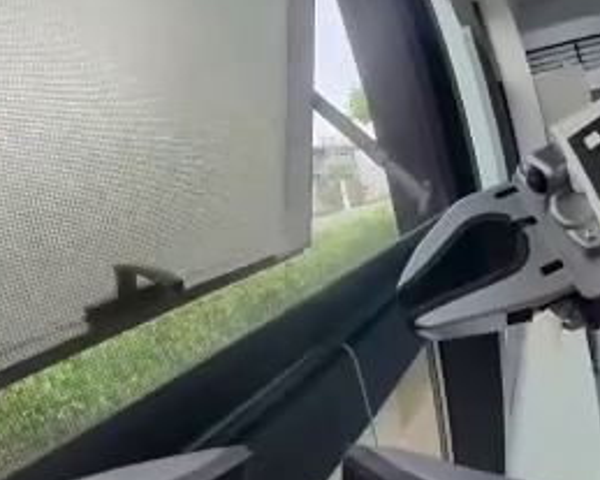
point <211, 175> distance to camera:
53.9 cm.
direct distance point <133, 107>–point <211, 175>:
16.0 cm.
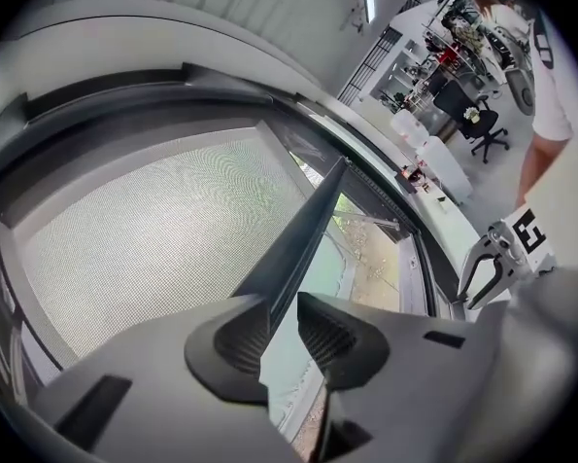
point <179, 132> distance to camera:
25.6 cm.
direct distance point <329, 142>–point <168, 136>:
49.7 cm.
